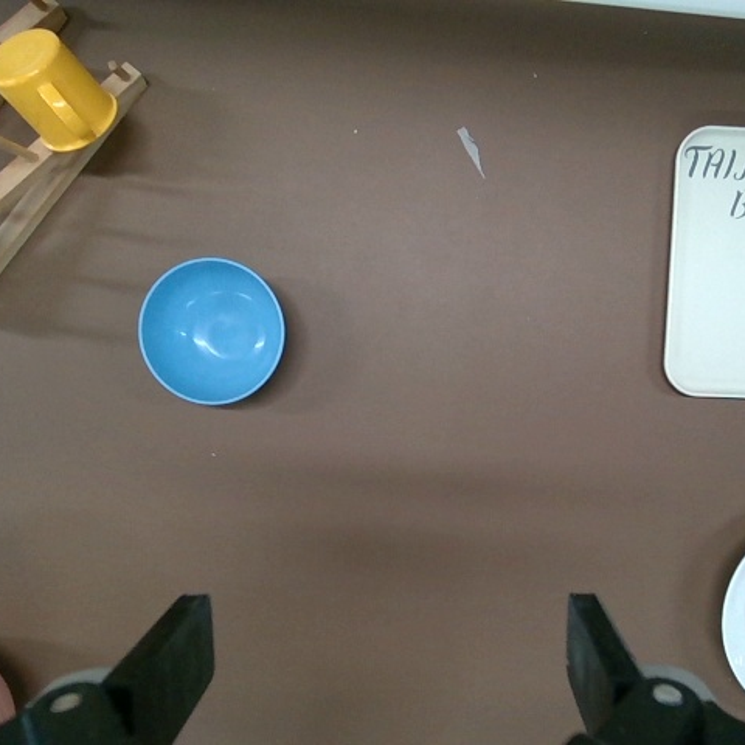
If the photo were rotated a quarter turn counterclockwise, would the bowl at (210, 318) end up nearer the top or bottom?
Answer: Bottom.
To get the bowl at (210, 318) centred in the shot as soon as possible, should the camera turn left or right?
Answer: Left.
